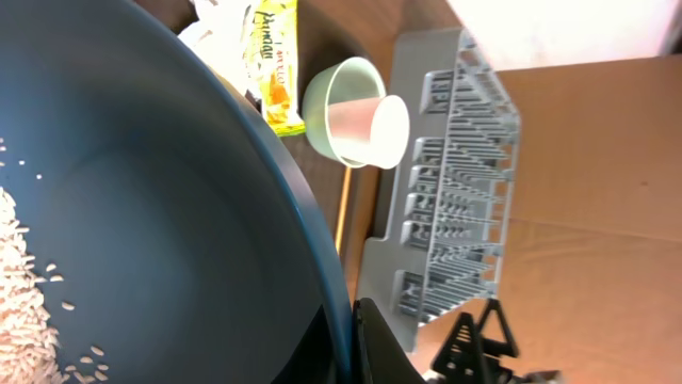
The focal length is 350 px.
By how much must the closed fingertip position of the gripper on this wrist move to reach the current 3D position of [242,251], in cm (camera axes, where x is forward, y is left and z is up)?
(3.0, 3.6, 1.3)

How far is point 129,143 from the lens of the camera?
12.8 centimetres

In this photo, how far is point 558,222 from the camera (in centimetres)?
86.6

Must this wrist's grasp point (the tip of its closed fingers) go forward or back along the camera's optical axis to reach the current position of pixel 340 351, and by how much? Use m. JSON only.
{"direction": "back", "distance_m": 0.030}

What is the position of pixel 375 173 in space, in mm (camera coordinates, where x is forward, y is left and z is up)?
(517, -47, 29)

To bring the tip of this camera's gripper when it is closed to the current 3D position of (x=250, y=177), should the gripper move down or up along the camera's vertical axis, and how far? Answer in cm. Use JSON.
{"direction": "up", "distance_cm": 3.9}

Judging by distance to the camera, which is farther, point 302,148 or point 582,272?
point 582,272

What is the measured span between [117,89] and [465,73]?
23.29 inches

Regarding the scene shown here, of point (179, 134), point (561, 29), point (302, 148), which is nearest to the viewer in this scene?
point (179, 134)

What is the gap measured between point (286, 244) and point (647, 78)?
104.1 cm

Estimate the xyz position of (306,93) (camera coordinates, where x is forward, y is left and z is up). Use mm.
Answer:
(366, 40, 105)

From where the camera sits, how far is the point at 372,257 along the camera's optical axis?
510 millimetres

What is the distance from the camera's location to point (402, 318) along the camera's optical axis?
0.480 metres

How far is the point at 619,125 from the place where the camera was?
81.9 centimetres

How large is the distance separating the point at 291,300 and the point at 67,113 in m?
0.106

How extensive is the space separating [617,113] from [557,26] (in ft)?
0.940

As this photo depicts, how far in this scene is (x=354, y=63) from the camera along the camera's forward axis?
14.65 inches

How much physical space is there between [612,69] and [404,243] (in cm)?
76.7

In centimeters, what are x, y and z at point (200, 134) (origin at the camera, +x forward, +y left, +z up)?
(11.3, 4.7, 1.9)

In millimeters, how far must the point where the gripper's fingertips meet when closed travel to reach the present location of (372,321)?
21

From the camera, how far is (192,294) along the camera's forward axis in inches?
5.43

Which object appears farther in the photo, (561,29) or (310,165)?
(561,29)

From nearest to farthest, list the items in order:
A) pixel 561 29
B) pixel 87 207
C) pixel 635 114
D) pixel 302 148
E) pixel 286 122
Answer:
pixel 87 207 → pixel 286 122 → pixel 302 148 → pixel 561 29 → pixel 635 114

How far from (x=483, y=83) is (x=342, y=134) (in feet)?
1.372

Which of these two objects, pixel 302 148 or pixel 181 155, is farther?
pixel 302 148

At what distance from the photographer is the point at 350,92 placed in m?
0.410

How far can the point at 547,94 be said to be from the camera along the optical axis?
35.75 inches
